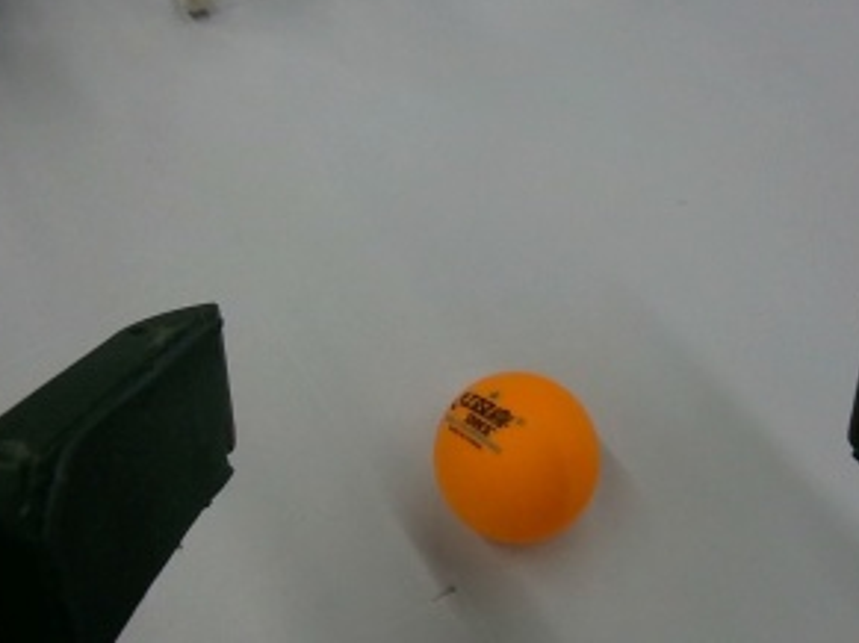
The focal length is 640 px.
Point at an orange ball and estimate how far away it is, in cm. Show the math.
Location: (515, 438)
Opposite edges: (516, 373), (516, 544)
Span in pixels = 544 - 373 = 171 px
Real span: about 3.8 cm
Distance from the camera = focal length * real span / span in pixels = 640 * 3.8 / 171 = 14.2 cm
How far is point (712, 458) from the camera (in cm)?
17.8
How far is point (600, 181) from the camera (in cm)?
23.4
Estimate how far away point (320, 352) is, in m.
0.189
